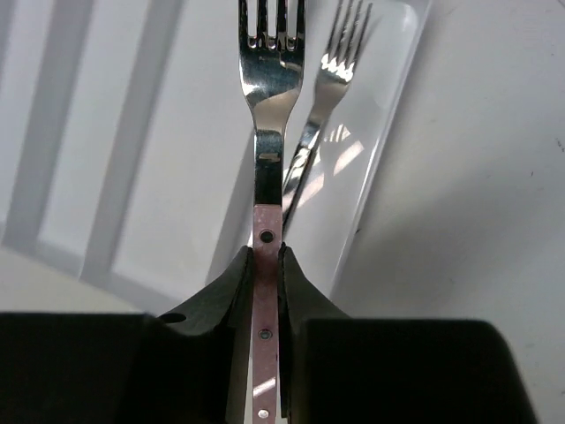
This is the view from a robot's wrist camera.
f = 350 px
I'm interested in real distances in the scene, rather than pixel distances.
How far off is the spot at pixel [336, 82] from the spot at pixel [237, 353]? ~8.7 inches
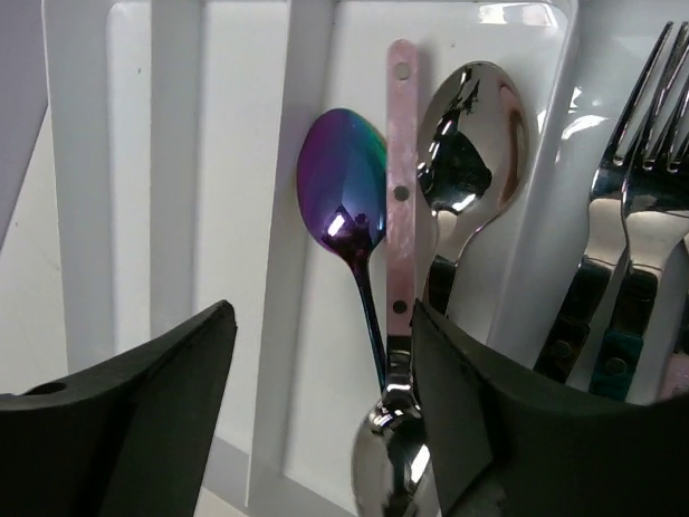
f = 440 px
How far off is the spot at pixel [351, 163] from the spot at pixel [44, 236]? ~11.5 inches
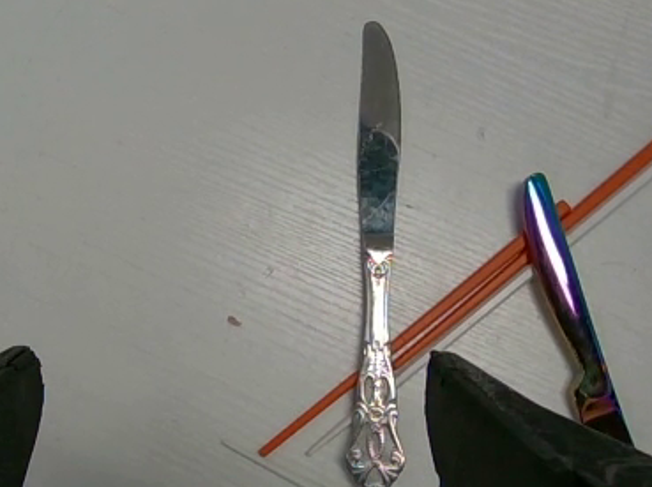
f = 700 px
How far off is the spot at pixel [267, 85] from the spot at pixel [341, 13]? ~2.1 inches
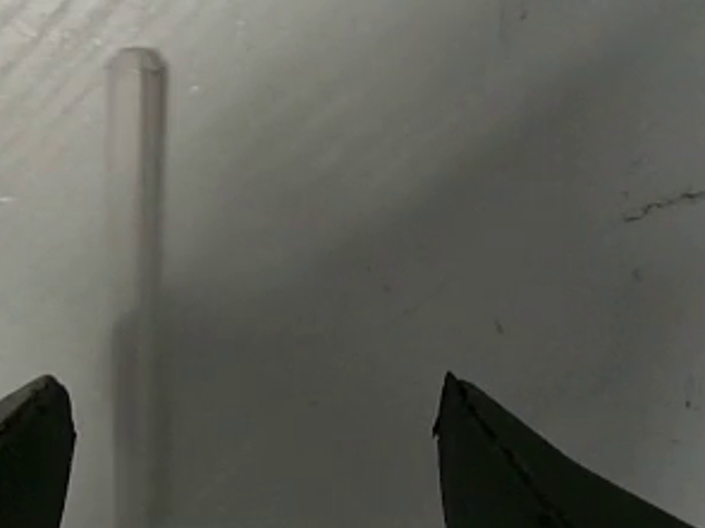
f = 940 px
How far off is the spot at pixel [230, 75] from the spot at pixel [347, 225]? ~1.2 inches
